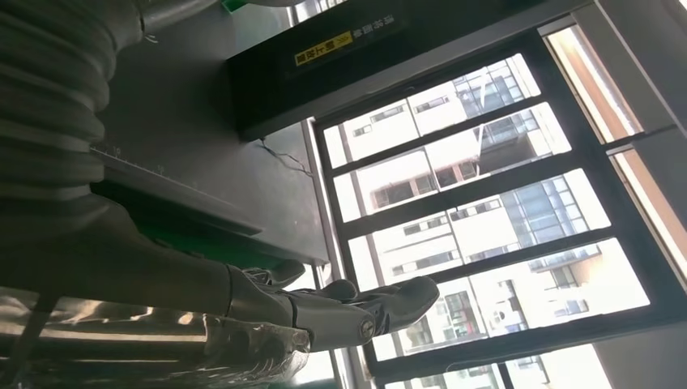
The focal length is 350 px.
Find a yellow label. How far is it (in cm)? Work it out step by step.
Position in the image: (339, 40)
Edge pixels: (295, 61), (352, 35)
Size in pixels = sqrt((352 - 295)^2 + (61 - 35)^2) = 63 px
Actual size: about 9.2 cm
Depth = focal length * actual size / size in pixels = 350 * 9.2 / 63 = 51.1 cm
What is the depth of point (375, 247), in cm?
327.1
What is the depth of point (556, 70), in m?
3.052
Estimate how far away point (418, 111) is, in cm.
349.8
